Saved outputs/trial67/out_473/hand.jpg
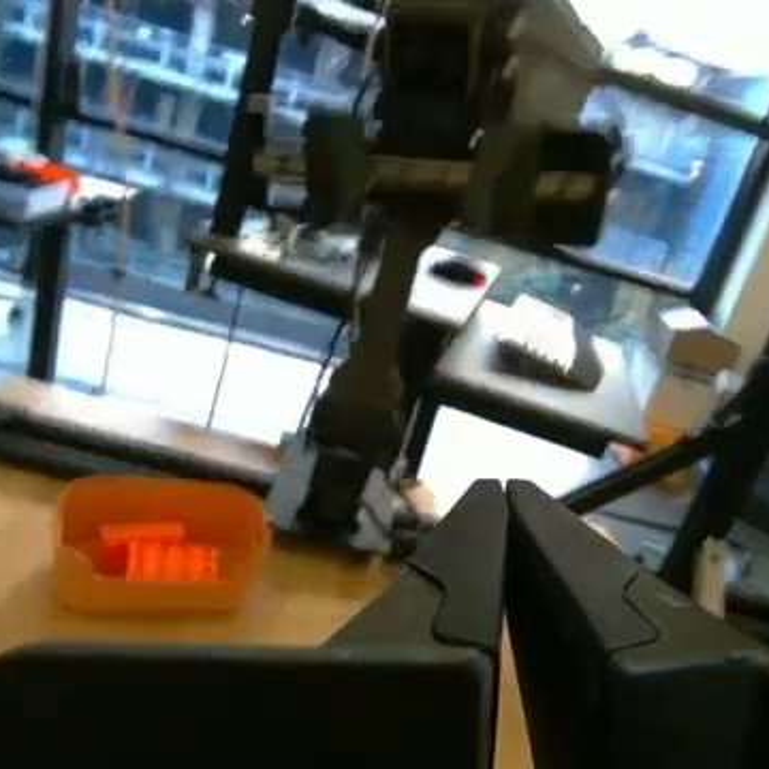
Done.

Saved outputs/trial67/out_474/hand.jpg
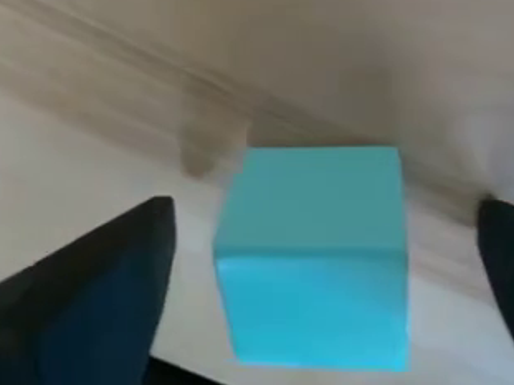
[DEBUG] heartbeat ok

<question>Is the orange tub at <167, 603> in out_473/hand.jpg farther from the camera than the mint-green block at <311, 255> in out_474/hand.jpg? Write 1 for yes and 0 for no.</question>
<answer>1</answer>
